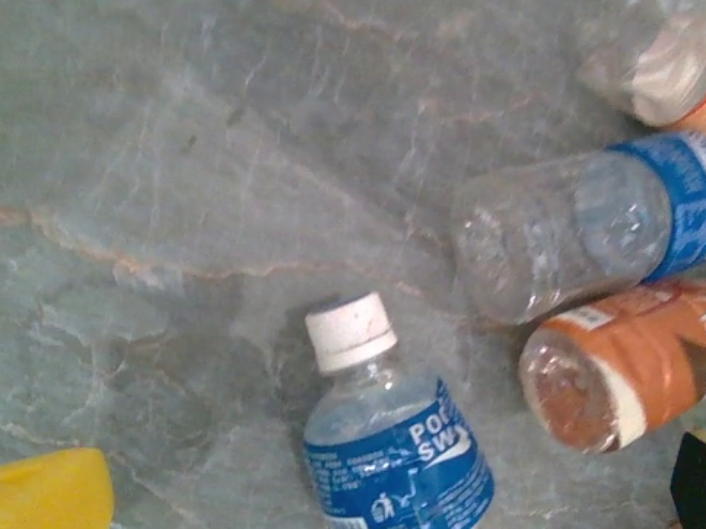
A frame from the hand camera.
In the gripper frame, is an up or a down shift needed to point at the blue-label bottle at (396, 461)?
down
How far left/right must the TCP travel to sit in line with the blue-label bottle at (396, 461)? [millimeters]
right 2 mm
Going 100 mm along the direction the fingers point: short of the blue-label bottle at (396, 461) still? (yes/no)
no
